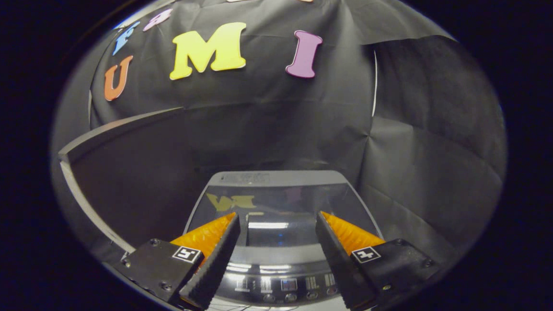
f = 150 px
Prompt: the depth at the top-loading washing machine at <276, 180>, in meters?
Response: Roughly 0.362 m.

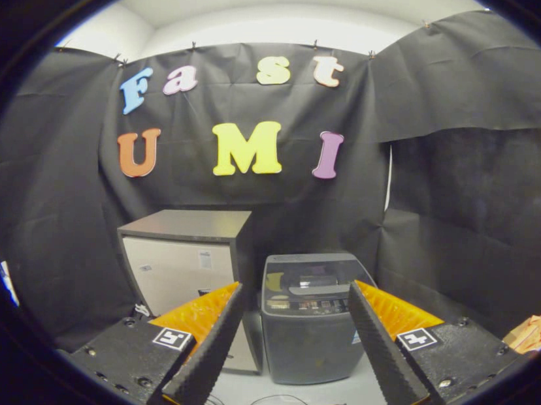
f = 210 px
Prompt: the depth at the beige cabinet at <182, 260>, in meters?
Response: Roughly 0.514 m.

